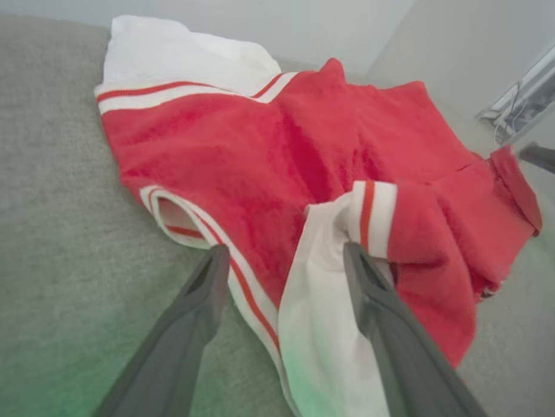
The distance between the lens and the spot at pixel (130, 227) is 13.7 centimeters.
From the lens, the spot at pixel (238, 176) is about 15.6 centimeters away.
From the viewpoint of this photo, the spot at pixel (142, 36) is 22.2 centimeters away.
